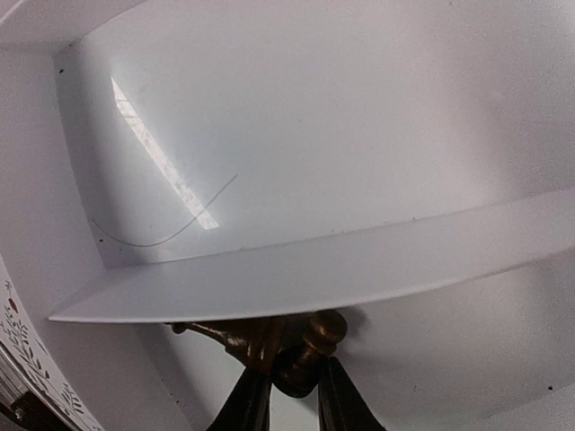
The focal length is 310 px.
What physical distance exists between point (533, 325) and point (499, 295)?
0.082ft

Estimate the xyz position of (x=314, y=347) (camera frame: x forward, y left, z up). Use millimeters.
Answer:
(82, -7, -39)

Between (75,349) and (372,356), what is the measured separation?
9.4 cm

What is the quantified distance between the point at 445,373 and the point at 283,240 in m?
0.077

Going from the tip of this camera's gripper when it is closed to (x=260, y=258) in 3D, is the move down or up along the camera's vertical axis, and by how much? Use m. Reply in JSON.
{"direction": "up", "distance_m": 0.041}

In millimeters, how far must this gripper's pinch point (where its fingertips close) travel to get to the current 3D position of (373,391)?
31

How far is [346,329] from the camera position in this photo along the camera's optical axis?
8.4cm

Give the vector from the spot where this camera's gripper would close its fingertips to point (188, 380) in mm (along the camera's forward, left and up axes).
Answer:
(11, 41, -14)

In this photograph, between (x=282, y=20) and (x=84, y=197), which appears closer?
(x=282, y=20)

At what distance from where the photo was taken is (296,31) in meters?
0.066

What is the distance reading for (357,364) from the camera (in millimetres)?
91

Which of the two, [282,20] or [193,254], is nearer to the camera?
[282,20]

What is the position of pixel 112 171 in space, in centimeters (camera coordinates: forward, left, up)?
(8.3, 5.4, 1.3)

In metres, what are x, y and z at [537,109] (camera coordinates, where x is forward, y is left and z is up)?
(0.062, -0.069, 0.029)

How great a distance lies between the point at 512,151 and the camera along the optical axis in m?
0.067

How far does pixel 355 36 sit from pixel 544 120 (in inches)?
2.30

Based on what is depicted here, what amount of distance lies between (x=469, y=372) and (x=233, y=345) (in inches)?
3.34

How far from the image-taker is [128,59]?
73mm

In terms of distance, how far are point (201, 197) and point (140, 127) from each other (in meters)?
0.027

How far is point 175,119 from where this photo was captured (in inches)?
2.99

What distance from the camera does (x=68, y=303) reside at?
7.1 centimetres

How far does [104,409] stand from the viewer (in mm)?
74

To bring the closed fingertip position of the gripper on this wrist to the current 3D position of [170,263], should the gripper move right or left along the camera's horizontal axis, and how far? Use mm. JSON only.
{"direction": "left", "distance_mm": 37}

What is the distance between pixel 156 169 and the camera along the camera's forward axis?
0.264ft
